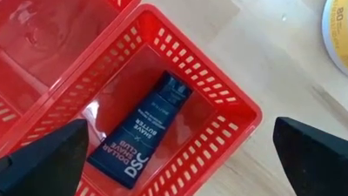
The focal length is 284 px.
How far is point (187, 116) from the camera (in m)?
0.247
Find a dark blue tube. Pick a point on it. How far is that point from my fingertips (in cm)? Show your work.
Where the fingertips would meet: at (189, 135), depth: about 10.9 cm
Dark blue tube: at (144, 135), depth: about 22.6 cm
Ahead = object depth - fingertip depth = 22.6 - 10.9 = 11.7 cm
Right of the fingertips: about -2.4 cm
Down from the fingertips: about 2.0 cm
Straight-line distance = sqrt(ahead^2 + right^2 + down^2) = sqrt(11.7^2 + (-2.4)^2 + 2.0^2) = 12.1 cm
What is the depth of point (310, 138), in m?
0.086
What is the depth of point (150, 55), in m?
0.244
